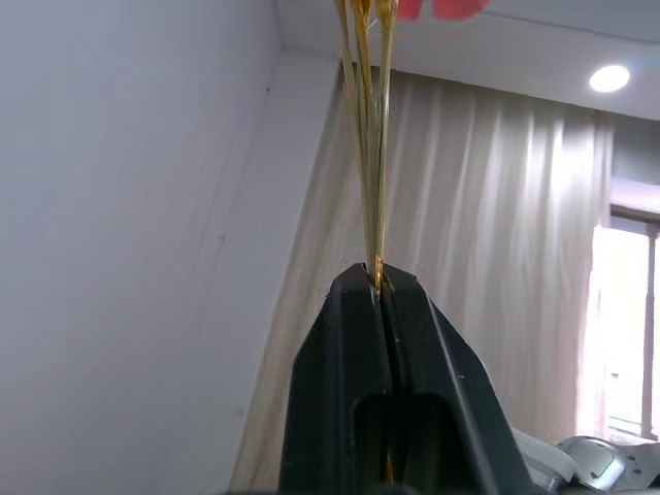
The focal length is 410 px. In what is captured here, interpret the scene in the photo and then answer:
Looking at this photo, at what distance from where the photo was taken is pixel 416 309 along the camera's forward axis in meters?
0.073

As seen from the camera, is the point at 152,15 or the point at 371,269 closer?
the point at 371,269

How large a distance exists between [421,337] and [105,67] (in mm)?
937

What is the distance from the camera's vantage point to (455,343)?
2.75 inches

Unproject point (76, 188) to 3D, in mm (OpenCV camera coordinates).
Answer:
(-499, -121, 797)

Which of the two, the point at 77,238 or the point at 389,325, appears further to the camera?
the point at 77,238

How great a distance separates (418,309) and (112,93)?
3.083 feet

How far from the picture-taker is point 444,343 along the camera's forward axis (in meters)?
0.068

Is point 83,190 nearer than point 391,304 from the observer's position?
No

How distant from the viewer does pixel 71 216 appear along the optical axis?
80.0cm

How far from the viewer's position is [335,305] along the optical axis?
0.247 ft

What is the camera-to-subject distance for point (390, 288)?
7.9 centimetres

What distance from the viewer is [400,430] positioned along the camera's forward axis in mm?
64

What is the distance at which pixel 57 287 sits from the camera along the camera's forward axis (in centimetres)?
80.1

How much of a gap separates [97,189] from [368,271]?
0.907 m

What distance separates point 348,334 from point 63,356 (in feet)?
3.199

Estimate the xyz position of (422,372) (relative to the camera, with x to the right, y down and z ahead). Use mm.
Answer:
(14, 19, 62)
